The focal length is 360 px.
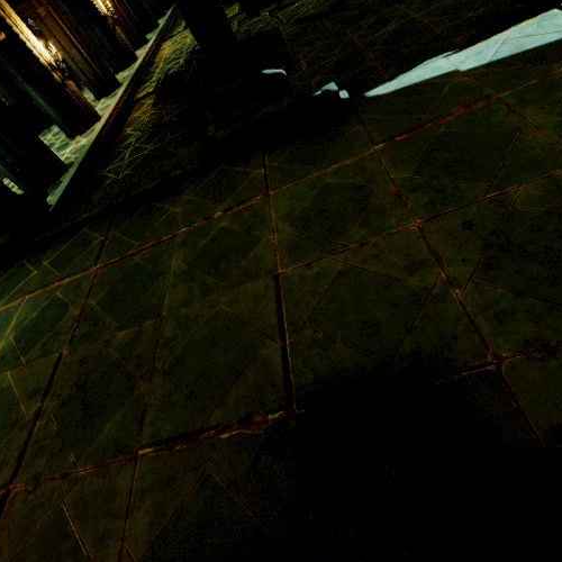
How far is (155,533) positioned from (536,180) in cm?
319

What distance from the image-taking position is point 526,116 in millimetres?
2771

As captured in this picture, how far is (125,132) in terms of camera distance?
9774 millimetres

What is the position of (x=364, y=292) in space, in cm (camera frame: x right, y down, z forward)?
(56, 7, 244)

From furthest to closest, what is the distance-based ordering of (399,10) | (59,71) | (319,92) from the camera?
(59,71) → (399,10) → (319,92)

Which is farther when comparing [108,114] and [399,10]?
[108,114]

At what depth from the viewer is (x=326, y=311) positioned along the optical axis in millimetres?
2481

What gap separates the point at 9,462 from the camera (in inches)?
111

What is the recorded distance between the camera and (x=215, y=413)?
2.34m

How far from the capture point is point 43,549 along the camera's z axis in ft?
7.65

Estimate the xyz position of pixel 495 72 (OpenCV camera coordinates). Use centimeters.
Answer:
(202, -198, 326)

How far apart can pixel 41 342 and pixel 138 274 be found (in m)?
1.17

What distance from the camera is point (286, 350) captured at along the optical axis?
2428 millimetres

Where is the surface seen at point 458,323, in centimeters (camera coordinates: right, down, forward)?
(100, 23, 207)

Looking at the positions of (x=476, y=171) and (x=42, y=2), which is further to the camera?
(x=42, y=2)

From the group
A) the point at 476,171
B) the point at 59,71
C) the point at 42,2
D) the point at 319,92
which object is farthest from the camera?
the point at 42,2

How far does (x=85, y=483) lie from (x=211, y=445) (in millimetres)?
951

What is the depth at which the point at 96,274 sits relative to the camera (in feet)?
13.4

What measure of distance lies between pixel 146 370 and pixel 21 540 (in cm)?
121

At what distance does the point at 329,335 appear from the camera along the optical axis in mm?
2365

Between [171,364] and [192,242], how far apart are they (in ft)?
4.51

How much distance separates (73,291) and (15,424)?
144cm

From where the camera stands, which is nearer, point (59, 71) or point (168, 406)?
point (168, 406)
